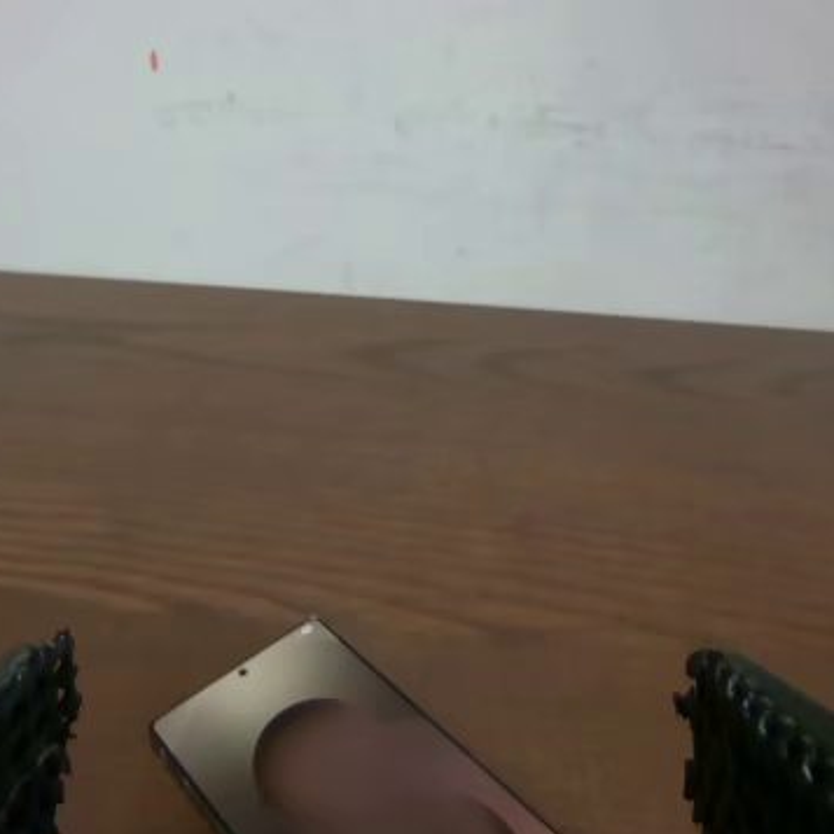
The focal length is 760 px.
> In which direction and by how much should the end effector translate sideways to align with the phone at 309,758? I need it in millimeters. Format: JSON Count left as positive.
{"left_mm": 30}
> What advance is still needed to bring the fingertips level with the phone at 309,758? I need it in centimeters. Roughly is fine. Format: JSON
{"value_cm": 11}
